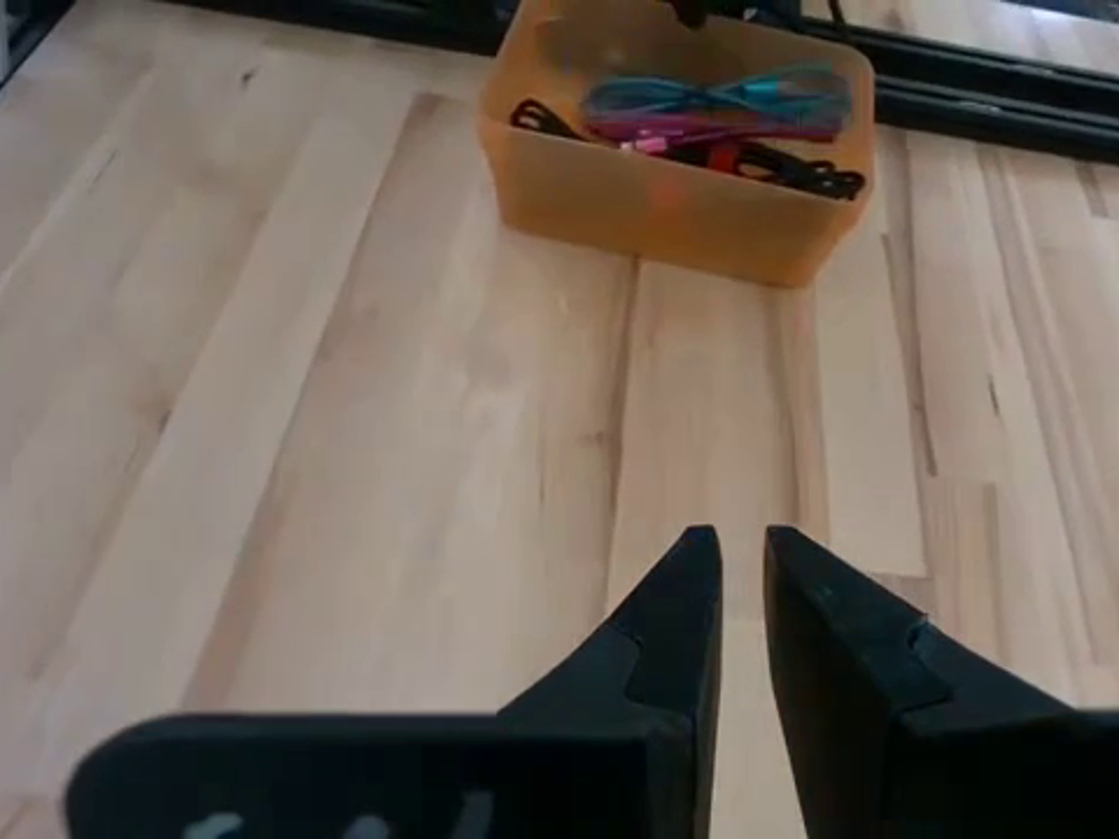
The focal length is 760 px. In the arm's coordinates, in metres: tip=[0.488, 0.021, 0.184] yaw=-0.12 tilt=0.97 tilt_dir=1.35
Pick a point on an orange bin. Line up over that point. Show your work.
Orange bin: pixel (586, 194)
Spot straight below the gripper: (626, 781)
Offset right in the picture: about -0.034 m
Offset up in the picture: about 0.243 m
Picture right, in the arm's axes = (cos(yaw), sin(yaw)) = (cos(-0.12), sin(-0.12)) = (0.993, -0.120)
Picture up, in the arm's axes = (-sin(yaw), cos(yaw)) = (0.120, 0.993)
Move = offset right * picture right + offset up * picture up = -0.034 * (0.993, -0.120) + 0.243 * (0.120, 0.993) = (-0.005, 0.245) m
Target = tip + move = (0.488, 0.021) + (-0.005, 0.245) = (0.483, 0.266) m
Distance to move = sqrt((-0.005)^2 + 0.245^2) = 0.245 m
Lined up already (within 0.02 m)? 0.245 >= 0.02, so no
